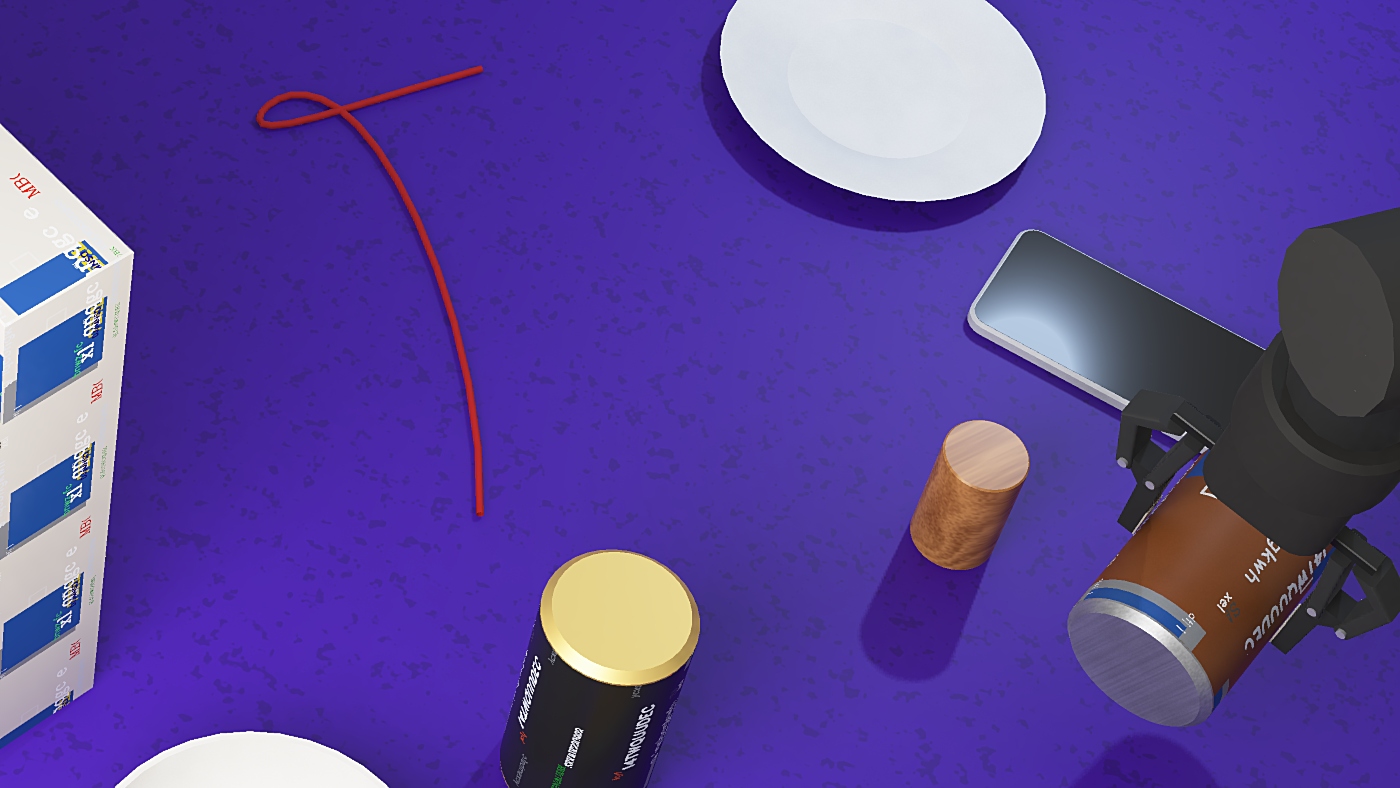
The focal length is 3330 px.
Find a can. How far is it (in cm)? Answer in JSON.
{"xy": [600, 674], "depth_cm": 133.5}
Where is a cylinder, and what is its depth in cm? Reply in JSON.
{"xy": [969, 494], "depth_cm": 150.7}
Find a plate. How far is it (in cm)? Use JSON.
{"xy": [886, 91], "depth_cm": 172.9}
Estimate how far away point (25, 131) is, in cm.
160.6
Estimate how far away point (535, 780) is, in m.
1.407
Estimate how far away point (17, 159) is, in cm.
121.3
